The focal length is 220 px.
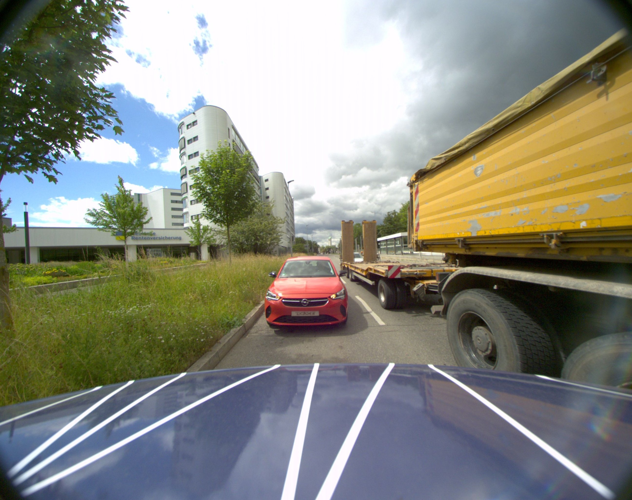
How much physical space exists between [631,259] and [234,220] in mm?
11162

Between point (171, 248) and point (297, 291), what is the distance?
1800 inches

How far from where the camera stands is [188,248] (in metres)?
45.8

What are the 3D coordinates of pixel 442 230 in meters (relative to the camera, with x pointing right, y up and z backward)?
(1.53, 0.26, -2.70)

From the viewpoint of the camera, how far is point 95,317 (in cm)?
436

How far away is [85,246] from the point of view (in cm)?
3294

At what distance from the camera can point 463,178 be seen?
2292mm

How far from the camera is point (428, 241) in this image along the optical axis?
310 cm

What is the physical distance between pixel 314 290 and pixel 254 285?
3.48 meters

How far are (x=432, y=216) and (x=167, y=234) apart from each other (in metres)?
40.9

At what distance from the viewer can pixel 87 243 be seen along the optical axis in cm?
3037

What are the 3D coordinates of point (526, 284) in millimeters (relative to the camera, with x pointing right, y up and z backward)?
(2083, -320, -2207)

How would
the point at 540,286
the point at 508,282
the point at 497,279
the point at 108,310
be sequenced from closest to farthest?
the point at 540,286 < the point at 508,282 < the point at 497,279 < the point at 108,310

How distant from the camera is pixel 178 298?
204 inches

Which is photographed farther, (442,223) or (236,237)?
(236,237)

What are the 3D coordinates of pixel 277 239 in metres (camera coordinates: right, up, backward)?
(-3.90, 1.26, -21.62)

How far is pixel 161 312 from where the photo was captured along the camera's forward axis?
4.77 metres

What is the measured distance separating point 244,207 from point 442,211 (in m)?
10.8

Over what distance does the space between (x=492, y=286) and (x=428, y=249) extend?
1016mm

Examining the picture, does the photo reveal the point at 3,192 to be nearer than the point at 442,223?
No

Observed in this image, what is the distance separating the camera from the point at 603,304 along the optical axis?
147cm

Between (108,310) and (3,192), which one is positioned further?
(3,192)

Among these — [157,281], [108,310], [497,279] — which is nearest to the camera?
[497,279]
